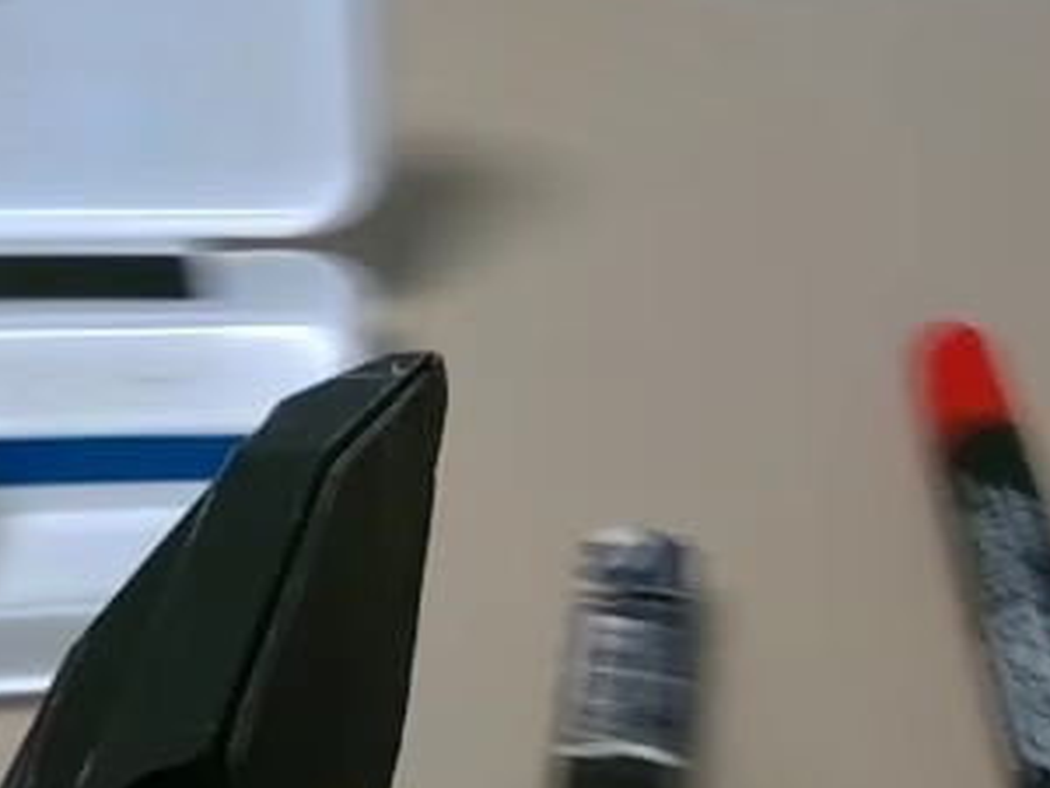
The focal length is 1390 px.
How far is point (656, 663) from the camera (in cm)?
19.9
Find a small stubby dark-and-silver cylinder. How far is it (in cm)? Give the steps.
Location: (635, 635)
Edge pixels: (566, 680), (698, 690)
Span in pixels = sqrt((698 - 566)^2 + (690 - 680)^2) = 132 px
True span: about 1.9 cm
Distance from the camera = focal length * true span / span in pixels = 1390 * 1.9 / 132 = 20.0 cm
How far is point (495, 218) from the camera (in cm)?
29.4
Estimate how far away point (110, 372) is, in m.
0.239
